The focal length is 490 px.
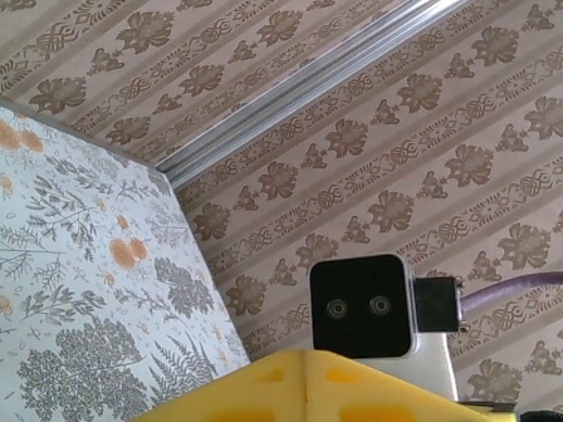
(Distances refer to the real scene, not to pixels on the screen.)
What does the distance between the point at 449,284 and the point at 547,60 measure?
0.665 metres

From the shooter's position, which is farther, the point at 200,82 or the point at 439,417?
the point at 200,82

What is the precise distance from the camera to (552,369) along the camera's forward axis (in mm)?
648

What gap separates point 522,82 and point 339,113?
282 mm

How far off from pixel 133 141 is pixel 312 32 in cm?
32.3

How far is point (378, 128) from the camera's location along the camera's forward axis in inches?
30.66

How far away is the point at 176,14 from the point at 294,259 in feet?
1.325

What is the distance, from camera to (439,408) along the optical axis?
0.224ft

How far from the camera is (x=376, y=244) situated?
75.0 centimetres

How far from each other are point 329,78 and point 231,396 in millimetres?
780

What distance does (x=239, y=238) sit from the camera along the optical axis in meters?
0.827

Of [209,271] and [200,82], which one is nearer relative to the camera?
[200,82]

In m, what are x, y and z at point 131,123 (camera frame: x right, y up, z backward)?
(-0.221, 0.129, -0.725)

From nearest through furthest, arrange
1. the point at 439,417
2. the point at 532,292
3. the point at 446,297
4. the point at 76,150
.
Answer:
the point at 439,417, the point at 446,297, the point at 76,150, the point at 532,292

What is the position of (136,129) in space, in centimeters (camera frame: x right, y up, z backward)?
(-22.0, 12.4, -74.6)

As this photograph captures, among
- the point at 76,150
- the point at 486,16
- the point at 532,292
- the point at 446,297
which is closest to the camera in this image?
the point at 446,297

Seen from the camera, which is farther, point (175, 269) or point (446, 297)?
point (175, 269)

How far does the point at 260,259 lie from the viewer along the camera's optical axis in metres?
0.808

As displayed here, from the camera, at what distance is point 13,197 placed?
0.466 metres

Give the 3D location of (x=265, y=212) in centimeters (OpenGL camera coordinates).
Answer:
(-2.6, -0.3, -81.9)

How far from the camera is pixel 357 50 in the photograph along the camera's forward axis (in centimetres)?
78.7

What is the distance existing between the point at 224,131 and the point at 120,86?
23.1 cm

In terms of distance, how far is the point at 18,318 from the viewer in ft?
1.301
